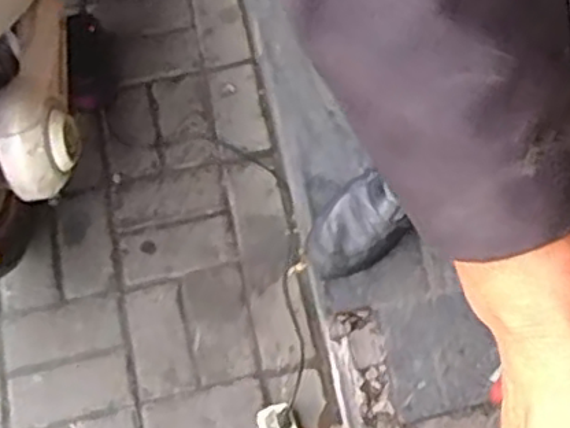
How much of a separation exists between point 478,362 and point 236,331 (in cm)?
47.9

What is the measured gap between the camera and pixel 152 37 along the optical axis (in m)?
1.619

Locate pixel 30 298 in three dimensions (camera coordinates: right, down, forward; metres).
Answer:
(-0.423, 0.145, 1.416)

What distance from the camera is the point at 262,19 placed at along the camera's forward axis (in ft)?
4.141

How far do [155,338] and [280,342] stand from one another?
0.207 m

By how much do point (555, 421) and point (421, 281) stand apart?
811 mm

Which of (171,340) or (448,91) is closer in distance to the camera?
(448,91)

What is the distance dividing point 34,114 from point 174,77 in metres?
0.430

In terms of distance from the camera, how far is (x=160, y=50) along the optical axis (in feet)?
5.271

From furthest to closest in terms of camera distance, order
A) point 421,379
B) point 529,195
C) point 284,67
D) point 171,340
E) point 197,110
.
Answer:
point 197,110, point 171,340, point 284,67, point 421,379, point 529,195

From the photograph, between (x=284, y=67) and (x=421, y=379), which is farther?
(x=284, y=67)

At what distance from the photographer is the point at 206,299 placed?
1380mm

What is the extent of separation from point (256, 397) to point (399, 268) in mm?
371

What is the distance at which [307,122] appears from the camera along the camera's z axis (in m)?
1.176

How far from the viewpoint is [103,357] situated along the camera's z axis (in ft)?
4.427

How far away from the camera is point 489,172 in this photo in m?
0.252

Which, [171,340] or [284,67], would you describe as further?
[171,340]

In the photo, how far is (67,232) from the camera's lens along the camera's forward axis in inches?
57.55

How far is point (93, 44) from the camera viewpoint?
159.2cm

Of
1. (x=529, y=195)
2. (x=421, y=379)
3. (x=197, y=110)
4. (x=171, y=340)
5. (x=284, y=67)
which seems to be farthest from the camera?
(x=197, y=110)

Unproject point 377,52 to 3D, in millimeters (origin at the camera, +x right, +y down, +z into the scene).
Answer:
(31, -53, 261)

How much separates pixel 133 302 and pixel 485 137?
118.7 cm

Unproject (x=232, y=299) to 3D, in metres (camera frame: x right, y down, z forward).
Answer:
(-0.086, 0.147, 1.377)
